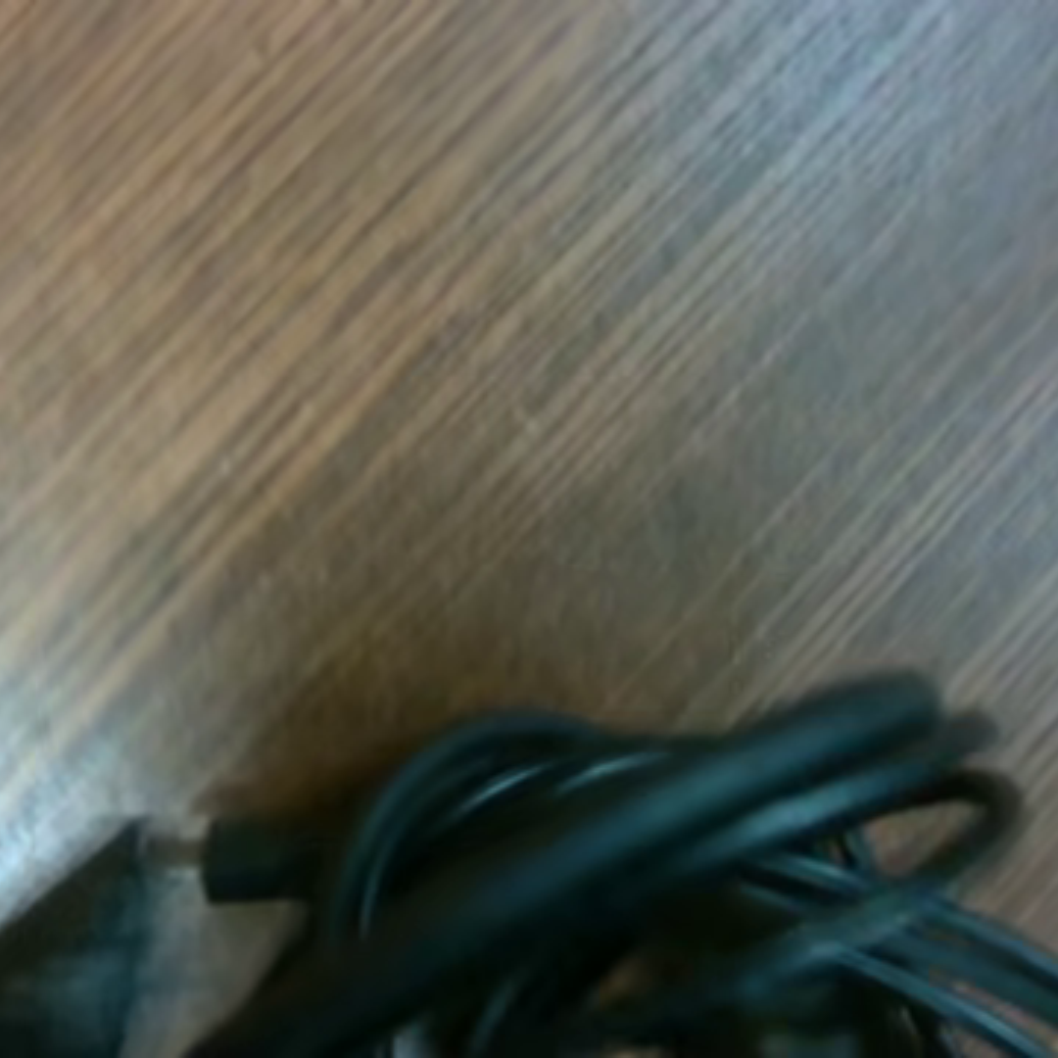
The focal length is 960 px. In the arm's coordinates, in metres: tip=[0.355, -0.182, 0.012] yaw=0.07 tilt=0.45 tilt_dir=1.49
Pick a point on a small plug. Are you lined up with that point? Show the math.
Small plug: pixel (242, 862)
Where the gripper would land: (398, 838)
Gap right in the image ≈ -0.018 m
Gap up in the image ≈ -0.007 m
Image right, in the arm's axes = (cos(yaw), sin(yaw)) = (cos(0.07), sin(0.07)) = (0.998, 0.070)
Image up, in the arm's axes = (-sin(yaw), cos(yaw)) = (-0.070, 0.998)
Move = gap right × image right + gap up × image up = -0.018 × (0.998, 0.070) + (-0.007) × (-0.070, 0.998) = (-0.017, -0.008) m
New position = tip + move = (0.355, -0.182) + (-0.017, -0.008) = (0.338, -0.190) m
Length of the move = √((-0.017)² + (-0.008)²) = 0.019 m
Lined up (within 0.02 m)? 0.019 < 0.02, so yes
